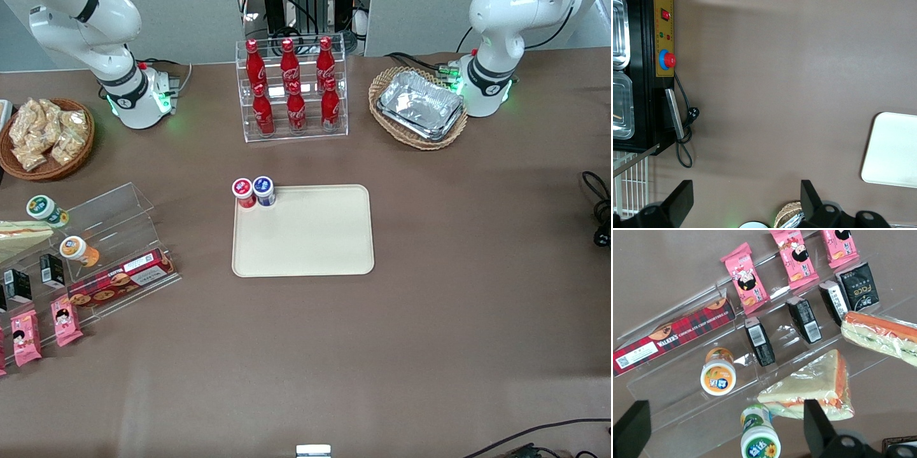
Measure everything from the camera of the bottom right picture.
* **finger-to-sandwich at pixel [899, 341] gap:** 304 millimeters
* **gripper translation to the black packet at pixel [858, 286]:** Right by 199 millimeters, then up by 59 millimeters, then forward by 298 millimeters
* **axial distance tip to the red tartan box at pixel [671, 336]:** 292 millimeters
